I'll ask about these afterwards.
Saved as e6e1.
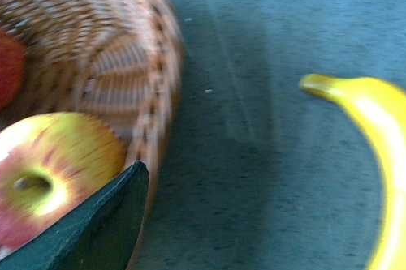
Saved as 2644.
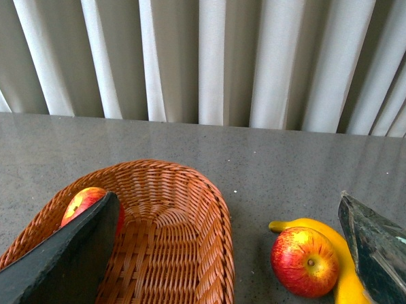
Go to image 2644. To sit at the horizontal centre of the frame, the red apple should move left.
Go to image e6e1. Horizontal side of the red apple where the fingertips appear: right
